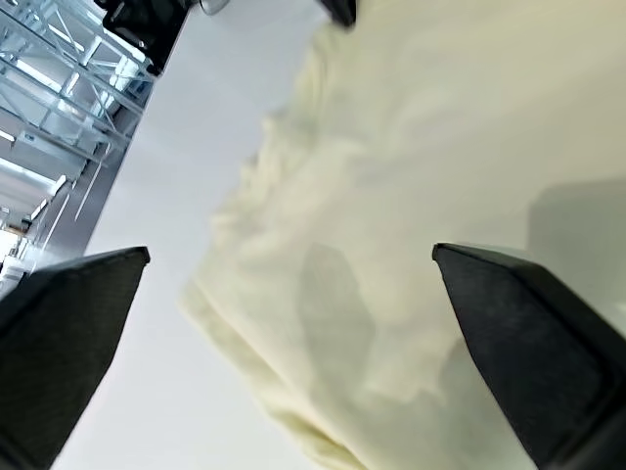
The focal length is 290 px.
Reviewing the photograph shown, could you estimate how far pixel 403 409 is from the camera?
11.0 cm

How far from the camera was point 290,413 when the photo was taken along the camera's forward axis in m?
0.140

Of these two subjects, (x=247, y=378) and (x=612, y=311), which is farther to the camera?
(x=247, y=378)

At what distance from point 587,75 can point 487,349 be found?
120 mm

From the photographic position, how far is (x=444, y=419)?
0.100m

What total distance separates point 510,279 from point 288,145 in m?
0.215

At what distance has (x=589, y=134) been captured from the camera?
0.347 ft

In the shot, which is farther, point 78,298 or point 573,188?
point 573,188

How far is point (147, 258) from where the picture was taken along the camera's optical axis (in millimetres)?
99

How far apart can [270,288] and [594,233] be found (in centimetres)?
15.2

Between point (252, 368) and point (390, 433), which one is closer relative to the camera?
point (390, 433)

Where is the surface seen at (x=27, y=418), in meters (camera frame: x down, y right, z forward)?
(0.032, -0.052, 0.053)

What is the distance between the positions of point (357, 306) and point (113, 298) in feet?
0.317

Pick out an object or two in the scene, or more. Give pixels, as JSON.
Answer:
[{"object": "T-shirt", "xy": [411, 147]}]

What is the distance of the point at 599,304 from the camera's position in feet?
0.283

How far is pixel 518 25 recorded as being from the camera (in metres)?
0.146

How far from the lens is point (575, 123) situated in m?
0.110

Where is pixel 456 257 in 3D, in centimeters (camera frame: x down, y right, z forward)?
(0.3, 4.1, 8.4)
